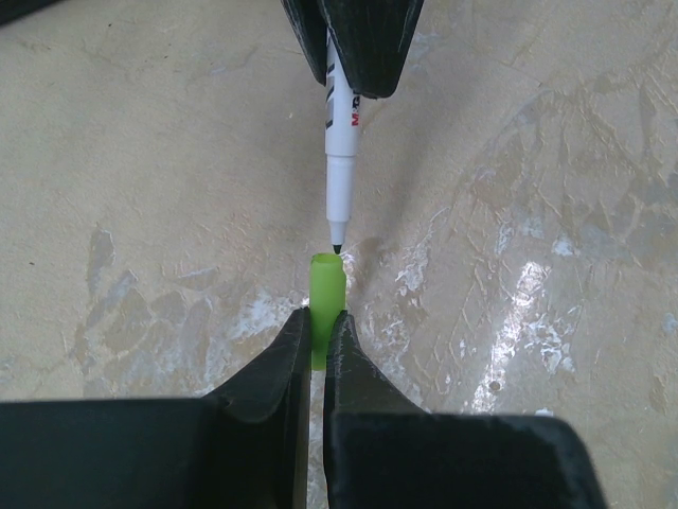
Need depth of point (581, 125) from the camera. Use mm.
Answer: about 203 millimeters
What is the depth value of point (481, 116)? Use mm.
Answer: about 209 millimeters
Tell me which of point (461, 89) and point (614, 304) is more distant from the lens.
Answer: point (461, 89)
